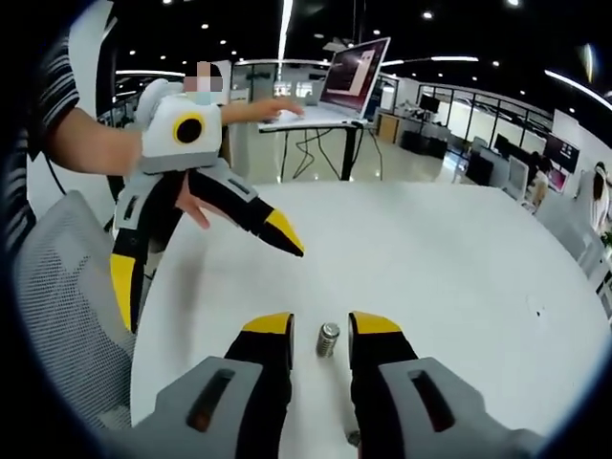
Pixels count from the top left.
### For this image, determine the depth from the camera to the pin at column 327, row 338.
It's about 0.140 metres away.

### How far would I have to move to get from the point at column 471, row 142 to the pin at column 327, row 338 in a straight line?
My estimate is 5.478 metres.

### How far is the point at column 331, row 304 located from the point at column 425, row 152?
Around 5.094 metres.

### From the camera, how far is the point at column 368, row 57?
Roughly 0.383 metres from the viewpoint.

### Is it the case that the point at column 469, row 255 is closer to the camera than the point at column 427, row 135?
yes

